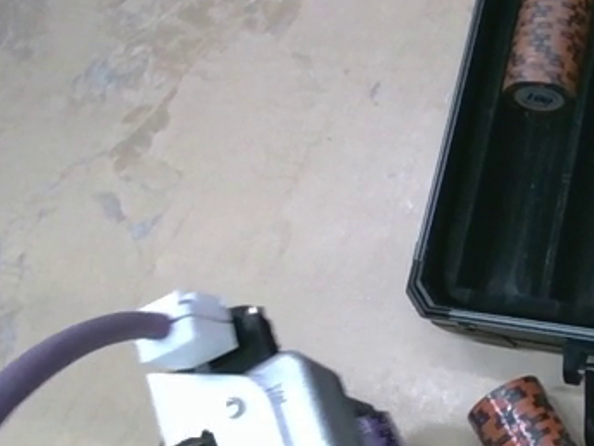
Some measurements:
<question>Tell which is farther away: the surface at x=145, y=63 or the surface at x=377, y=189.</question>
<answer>the surface at x=145, y=63</answer>
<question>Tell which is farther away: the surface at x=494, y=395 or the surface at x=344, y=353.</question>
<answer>the surface at x=344, y=353</answer>
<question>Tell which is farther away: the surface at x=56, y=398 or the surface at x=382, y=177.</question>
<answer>the surface at x=56, y=398</answer>
